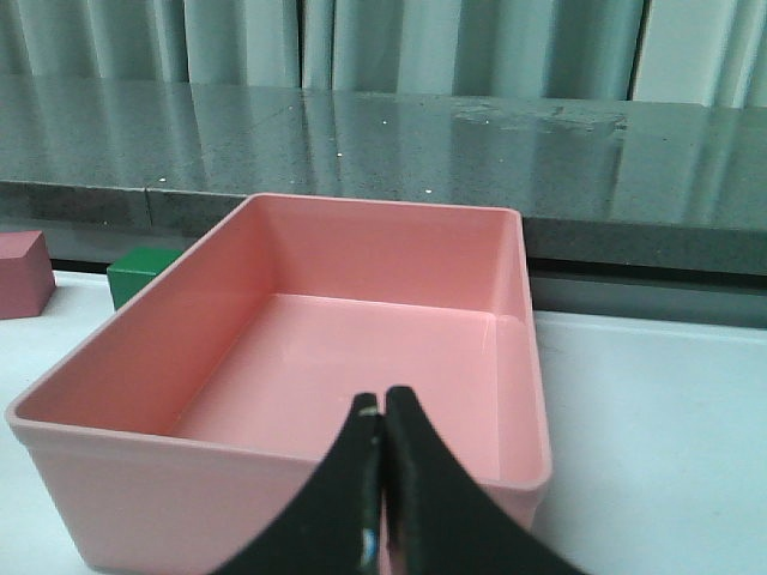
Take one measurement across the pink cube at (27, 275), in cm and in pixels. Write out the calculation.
True span ~ 7.8 cm
Opposite edges: (27, 231), (27, 316)
Span in pixels = 316 - 231 = 85 px
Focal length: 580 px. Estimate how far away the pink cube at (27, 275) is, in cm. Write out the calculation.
Distance = focal length * true span / span in pixels = 580 * 7.8 / 85 = 53.2 cm
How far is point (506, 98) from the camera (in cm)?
96.9
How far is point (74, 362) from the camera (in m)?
0.30
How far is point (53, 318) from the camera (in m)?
0.55
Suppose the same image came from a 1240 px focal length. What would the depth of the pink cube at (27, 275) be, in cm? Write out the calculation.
Distance = focal length * true span / span in pixels = 1240 * 7.8 / 85 = 113.8 cm
